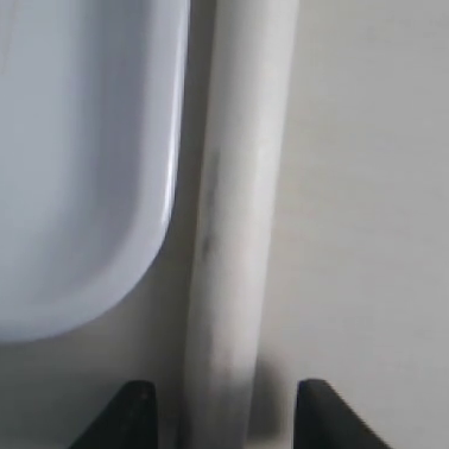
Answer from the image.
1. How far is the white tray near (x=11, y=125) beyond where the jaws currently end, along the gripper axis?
0.011 metres
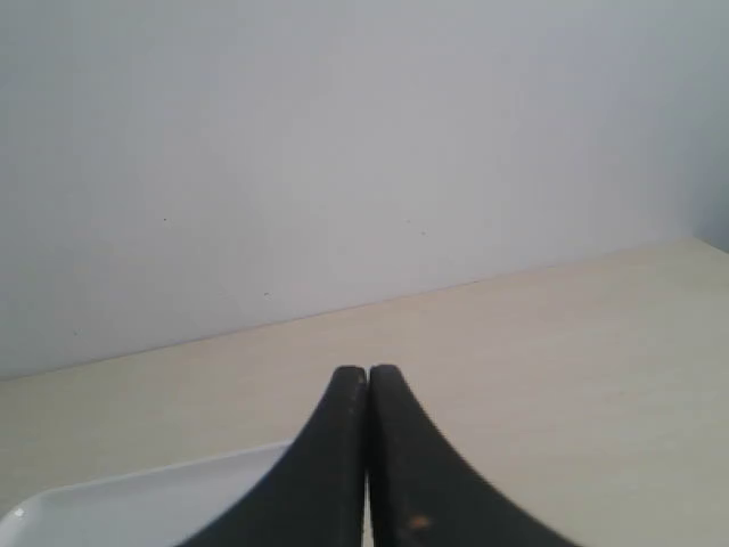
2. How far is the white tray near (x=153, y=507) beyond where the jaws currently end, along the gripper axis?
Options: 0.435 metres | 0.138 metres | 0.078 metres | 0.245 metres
0.245 metres
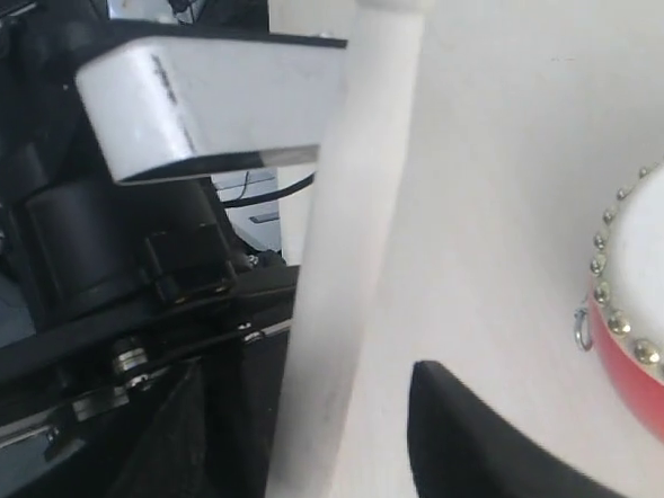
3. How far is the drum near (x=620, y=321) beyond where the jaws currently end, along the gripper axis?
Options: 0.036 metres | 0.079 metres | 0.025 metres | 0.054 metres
0.079 metres
